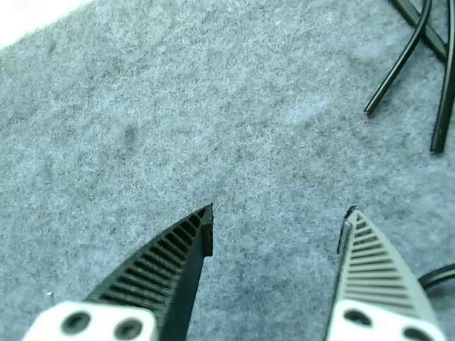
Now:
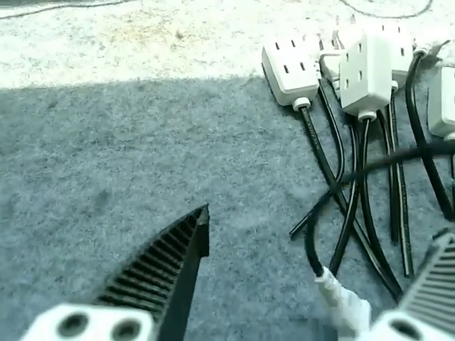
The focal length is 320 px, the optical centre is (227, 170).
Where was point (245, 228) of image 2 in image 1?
[303, 121]
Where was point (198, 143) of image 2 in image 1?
[219, 32]
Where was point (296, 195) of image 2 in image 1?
[365, 57]
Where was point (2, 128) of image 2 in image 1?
[15, 91]
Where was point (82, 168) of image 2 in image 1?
[101, 108]
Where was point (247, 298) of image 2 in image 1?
[324, 204]
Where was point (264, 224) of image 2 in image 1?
[327, 108]
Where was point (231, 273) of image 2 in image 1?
[297, 181]
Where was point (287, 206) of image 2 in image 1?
[354, 75]
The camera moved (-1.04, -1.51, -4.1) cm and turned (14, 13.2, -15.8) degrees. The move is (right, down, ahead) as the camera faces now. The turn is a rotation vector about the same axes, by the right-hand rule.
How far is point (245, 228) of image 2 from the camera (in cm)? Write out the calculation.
Match in image 1: (303, 121)
Lens distortion: small
Without the rotation = (303, 121) rotated by (-14, -13.2, 15.8) degrees = (228, 211)
Disparity in x = 228 - 245 = -17 px
Pixels from centre = 228 - 227 = 1 px
Depth = (focal length * move right - pixels from centre * move ahead) / disparity = (320 * (-1.04) - 1 * (-4.1)) / (-17) = (-332.8 - (-4.1)) / (-17) = -328.7 / (-17) = 19.3 cm
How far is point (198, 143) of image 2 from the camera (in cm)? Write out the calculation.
Match in image 1: (219, 32)
Lens distortion: small
Without the rotation = (219, 32) rotated by (-14, -13.2, 15.8) degrees = (173, 108)
Disparity in y = 108 - 143 = -35 px
Pixels from centre = 108 - 170 = -62 px
Depth = (focal length * move down - pixels from centre * move ahead) / disparity = (320 * (-1.51) - (-62) * (-4.1)) / (-35) = (-483.2 - 254.2) / (-35) = -737.4 / (-35) = 21.1 cm
